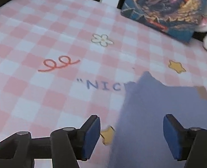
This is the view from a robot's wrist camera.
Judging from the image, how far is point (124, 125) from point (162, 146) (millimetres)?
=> 49 millimetres
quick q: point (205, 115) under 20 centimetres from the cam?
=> No
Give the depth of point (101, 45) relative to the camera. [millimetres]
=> 346 millimetres
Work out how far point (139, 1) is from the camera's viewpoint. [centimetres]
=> 42.1 centimetres
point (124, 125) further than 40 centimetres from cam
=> No
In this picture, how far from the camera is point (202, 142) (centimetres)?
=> 8.4 centimetres
